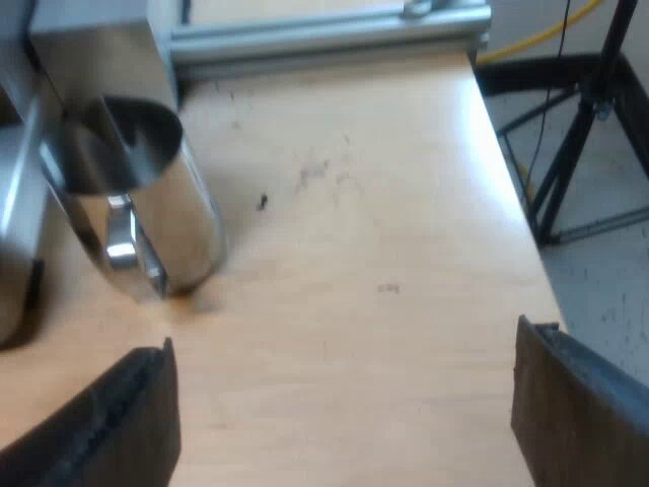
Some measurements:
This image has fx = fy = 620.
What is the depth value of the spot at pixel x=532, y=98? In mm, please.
1622 millimeters.
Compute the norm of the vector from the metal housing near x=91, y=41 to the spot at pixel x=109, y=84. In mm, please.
35 millimeters.
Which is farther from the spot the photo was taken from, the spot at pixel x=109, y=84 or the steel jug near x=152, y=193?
The spot at pixel x=109, y=84.
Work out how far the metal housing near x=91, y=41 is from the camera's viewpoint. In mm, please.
404 millimeters.
